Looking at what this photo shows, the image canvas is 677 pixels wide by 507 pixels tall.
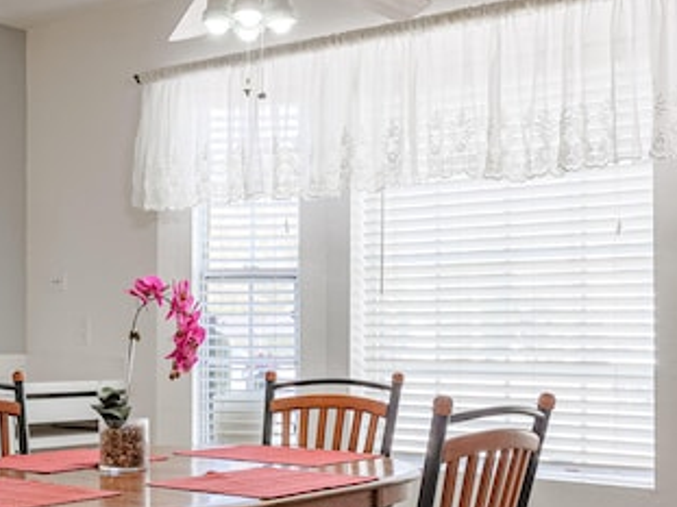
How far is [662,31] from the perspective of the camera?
3687mm

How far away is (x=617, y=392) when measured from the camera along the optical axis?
154 inches

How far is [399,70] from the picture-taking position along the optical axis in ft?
13.8

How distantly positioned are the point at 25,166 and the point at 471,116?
2243 millimetres

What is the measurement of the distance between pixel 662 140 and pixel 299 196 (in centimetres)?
134

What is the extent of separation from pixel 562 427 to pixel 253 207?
1479 millimetres

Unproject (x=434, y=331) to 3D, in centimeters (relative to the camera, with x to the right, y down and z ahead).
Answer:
(34, 28, 428)

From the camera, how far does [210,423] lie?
4.75 metres

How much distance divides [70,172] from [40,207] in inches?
9.3

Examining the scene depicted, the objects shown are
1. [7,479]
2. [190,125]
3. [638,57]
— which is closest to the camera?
[7,479]

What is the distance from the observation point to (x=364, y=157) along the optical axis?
4249 millimetres

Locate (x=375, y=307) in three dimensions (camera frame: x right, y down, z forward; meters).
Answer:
(0.13, 0.20, 4.43)

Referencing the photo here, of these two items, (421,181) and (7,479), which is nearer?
(7,479)

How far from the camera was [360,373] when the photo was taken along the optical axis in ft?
14.6

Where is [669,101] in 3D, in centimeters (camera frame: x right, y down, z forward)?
(96, -44, 365)

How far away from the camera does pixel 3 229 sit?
5192 millimetres

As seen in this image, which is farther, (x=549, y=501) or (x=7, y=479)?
(x=549, y=501)

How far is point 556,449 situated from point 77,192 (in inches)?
92.7

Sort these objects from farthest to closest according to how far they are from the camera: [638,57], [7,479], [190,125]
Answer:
1. [190,125]
2. [638,57]
3. [7,479]

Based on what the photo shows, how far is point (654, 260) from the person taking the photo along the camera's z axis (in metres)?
3.84

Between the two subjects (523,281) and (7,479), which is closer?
(7,479)

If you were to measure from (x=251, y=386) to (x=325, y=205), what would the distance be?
0.77 metres

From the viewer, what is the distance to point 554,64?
3906mm
